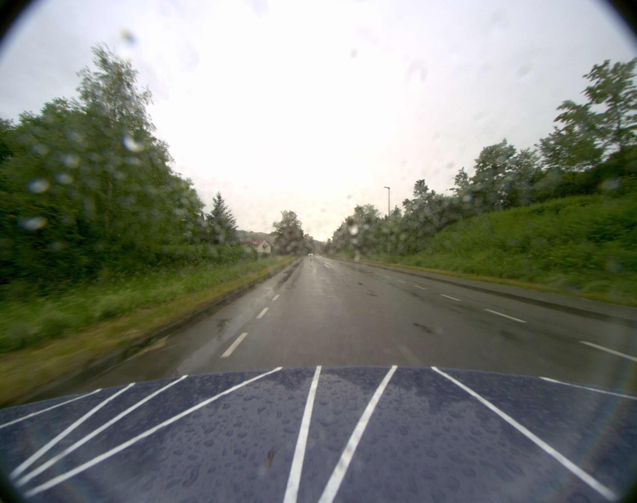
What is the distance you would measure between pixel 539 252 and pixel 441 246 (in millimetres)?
10188

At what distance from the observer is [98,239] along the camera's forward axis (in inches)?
315

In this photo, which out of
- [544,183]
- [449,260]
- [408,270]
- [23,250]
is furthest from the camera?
[544,183]

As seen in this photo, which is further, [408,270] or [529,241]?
[408,270]

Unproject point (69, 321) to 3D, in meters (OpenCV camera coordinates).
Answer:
(-4.77, 1.28, 4.26)

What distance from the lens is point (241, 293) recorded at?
8746 millimetres

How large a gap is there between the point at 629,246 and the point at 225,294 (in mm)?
13143

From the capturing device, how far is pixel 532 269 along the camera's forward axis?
8889mm

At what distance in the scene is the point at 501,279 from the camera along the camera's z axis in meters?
9.62

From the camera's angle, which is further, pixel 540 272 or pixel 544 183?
pixel 544 183

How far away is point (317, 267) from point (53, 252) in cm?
1832

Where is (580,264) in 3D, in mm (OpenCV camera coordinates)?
(8796, 355, 7553)

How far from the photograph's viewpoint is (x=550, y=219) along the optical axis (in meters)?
10.6

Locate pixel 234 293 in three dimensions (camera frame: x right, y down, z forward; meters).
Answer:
(-3.07, 1.42, 8.05)

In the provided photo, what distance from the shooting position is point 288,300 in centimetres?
790

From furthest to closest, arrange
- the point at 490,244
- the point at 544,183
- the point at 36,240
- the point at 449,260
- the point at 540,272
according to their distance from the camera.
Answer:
the point at 544,183 > the point at 449,260 > the point at 490,244 > the point at 540,272 > the point at 36,240

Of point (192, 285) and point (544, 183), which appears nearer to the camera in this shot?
point (192, 285)

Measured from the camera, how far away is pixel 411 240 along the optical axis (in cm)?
2347

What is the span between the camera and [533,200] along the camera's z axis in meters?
20.6

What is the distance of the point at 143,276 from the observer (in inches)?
409

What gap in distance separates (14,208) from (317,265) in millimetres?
21302

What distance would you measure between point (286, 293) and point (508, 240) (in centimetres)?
1220

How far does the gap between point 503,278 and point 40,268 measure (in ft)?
52.9
